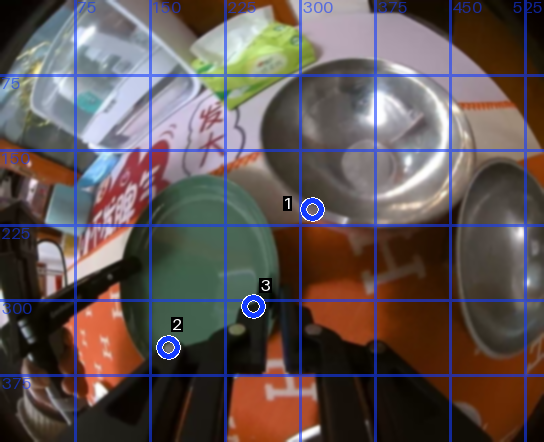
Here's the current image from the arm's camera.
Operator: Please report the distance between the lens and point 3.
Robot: Close to 9.6 centimetres.
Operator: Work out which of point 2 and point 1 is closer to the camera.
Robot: point 2
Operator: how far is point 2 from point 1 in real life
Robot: I get 8.2 centimetres.
